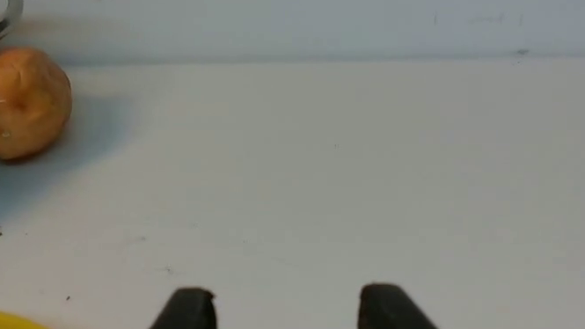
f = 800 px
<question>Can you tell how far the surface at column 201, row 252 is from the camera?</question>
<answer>40.9 cm</answer>
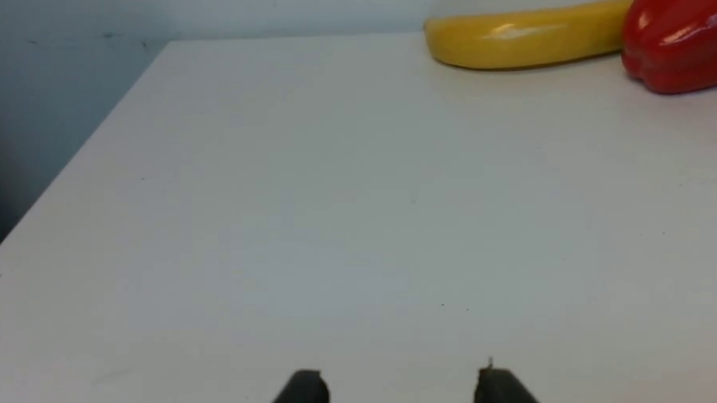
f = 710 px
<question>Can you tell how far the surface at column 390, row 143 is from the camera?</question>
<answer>44.1 cm</answer>
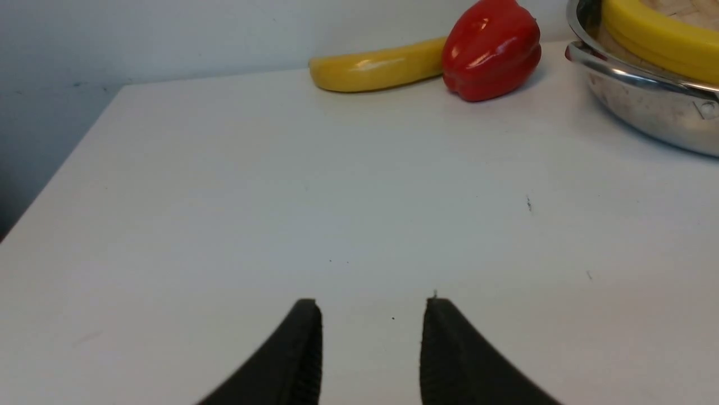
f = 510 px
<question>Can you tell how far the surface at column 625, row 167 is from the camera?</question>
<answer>37.2 cm</answer>
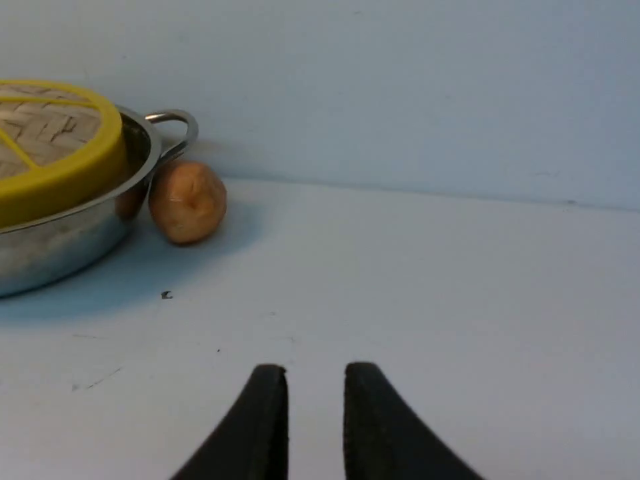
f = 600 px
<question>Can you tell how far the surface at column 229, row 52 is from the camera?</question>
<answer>55.6 cm</answer>
